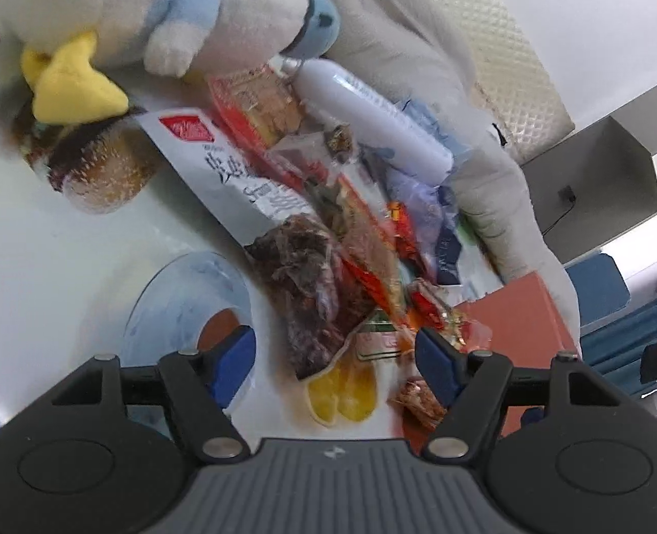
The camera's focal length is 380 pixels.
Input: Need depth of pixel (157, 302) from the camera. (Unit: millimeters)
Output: 162 millimeters
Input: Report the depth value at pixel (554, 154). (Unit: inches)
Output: 69.4 inches
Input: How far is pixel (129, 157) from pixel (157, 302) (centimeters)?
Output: 8.3 centimeters
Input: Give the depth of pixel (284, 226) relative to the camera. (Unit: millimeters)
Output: 198 millimeters
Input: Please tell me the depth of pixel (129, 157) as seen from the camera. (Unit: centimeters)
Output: 18.1 centimeters
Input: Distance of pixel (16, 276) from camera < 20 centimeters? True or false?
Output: true
